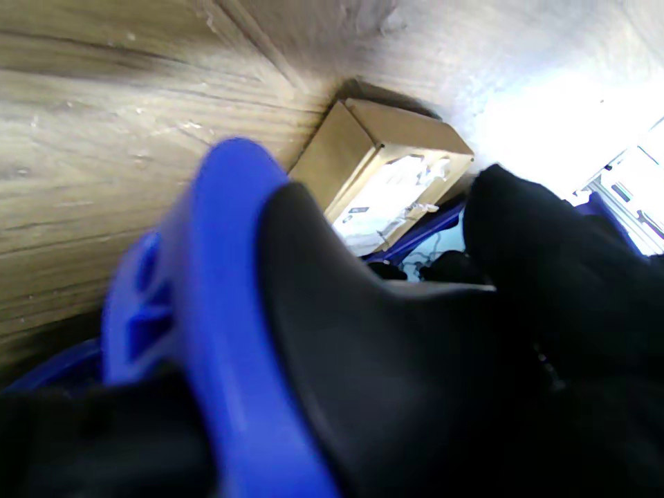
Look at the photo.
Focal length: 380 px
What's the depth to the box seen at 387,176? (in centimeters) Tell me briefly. Looking through the camera, the box seen at 387,176 is about 18.6 centimeters away.
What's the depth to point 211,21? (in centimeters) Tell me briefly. Looking through the camera, point 211,21 is about 11.3 centimeters away.
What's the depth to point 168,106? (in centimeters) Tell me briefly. Looking through the camera, point 168,106 is about 12.8 centimeters away.
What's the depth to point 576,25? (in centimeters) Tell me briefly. Looking through the camera, point 576,25 is about 24.0 centimeters away.
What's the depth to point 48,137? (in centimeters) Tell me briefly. Looking through the camera, point 48,137 is about 11.4 centimeters away.
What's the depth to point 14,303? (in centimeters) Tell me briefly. Looking through the camera, point 14,303 is about 16.4 centimeters away.
